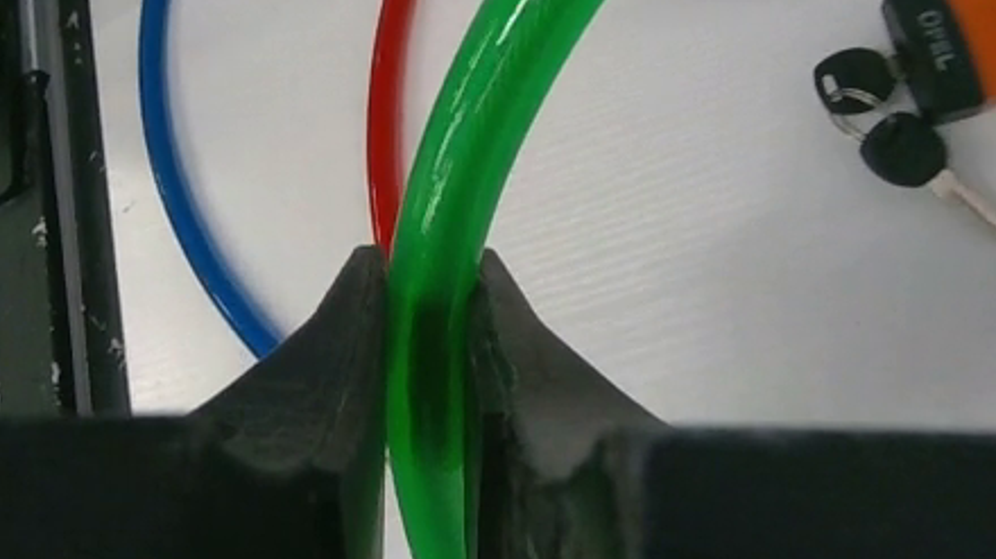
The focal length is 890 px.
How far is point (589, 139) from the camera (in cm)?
34.6
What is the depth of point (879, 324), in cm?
28.6
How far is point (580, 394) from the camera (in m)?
0.085
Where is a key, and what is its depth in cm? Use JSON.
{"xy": [856, 69], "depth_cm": 29.2}
